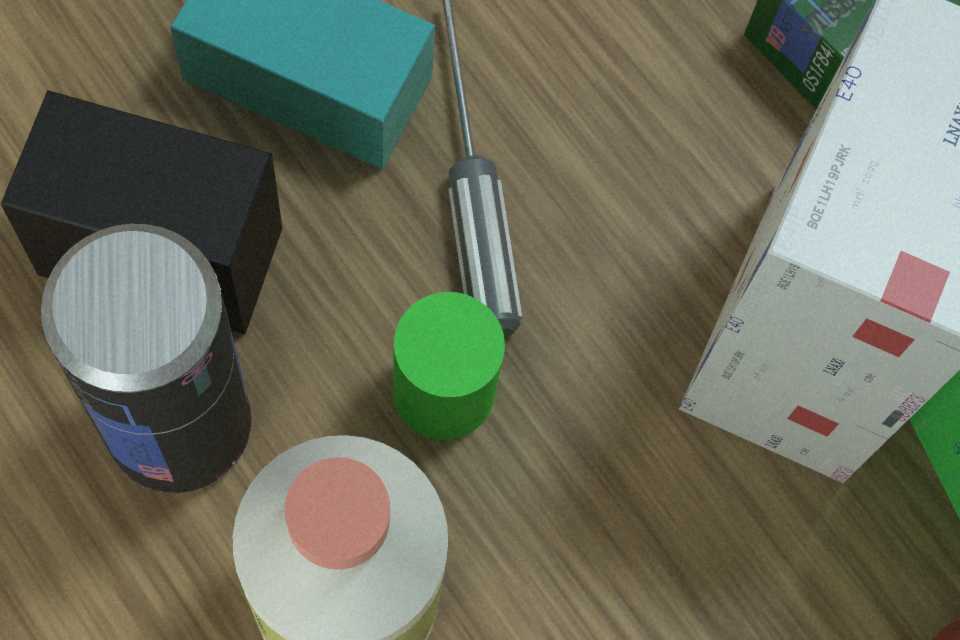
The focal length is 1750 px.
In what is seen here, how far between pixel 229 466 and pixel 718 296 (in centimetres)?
19.6

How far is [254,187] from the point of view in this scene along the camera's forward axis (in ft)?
1.966

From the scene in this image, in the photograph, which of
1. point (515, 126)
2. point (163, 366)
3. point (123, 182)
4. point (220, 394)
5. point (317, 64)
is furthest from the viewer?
point (515, 126)

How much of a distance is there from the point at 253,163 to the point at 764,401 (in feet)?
0.640

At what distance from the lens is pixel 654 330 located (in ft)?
2.180

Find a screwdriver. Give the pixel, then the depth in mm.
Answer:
(480, 216), 655 mm

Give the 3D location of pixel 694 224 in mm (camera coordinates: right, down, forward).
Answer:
(83, -37, 680)

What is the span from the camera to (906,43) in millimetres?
527

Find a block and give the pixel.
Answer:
(312, 65)

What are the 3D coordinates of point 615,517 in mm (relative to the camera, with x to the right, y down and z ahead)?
(50, 72, 640)

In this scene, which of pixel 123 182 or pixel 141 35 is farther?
pixel 141 35

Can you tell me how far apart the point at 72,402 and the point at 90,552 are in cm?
5.7

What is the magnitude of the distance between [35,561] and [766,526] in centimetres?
26.4

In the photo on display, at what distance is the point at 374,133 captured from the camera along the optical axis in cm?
65.2

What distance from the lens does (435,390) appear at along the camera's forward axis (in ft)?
1.951

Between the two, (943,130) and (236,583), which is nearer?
(943,130)

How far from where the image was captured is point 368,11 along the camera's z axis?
2.145ft

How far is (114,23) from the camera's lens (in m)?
0.695

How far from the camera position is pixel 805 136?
2.010 feet
